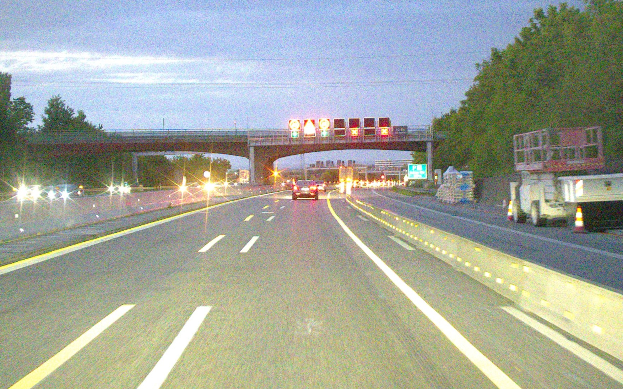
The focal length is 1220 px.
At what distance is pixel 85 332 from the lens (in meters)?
12.0

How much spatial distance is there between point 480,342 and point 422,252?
13.2 metres

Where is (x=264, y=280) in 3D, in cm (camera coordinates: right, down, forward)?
(-69, 126, 1786)

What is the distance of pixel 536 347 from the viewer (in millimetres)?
10963

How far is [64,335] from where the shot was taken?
11.8m

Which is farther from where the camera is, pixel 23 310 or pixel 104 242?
pixel 104 242

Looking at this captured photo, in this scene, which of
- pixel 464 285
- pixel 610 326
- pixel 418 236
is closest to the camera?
pixel 610 326

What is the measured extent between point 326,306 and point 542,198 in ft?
83.1

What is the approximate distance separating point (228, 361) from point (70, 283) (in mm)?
7688

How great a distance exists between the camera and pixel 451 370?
966cm

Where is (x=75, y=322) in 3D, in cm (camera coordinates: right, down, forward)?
(-247, 133, 1272)

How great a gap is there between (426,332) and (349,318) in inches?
57.5

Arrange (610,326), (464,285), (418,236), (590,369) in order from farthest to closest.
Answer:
1. (418,236)
2. (464,285)
3. (610,326)
4. (590,369)

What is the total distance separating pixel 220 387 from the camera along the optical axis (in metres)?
8.90

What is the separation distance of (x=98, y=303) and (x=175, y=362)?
4.79 metres

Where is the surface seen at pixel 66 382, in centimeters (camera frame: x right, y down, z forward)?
(-184, 140, 912)

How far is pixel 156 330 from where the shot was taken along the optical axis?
39.6 ft

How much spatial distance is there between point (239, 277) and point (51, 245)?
8002mm

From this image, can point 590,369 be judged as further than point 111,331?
No

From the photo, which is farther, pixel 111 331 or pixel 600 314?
pixel 111 331

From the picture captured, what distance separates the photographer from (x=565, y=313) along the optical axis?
12153 mm

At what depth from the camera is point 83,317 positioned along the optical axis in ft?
44.0

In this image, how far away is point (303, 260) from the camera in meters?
22.2
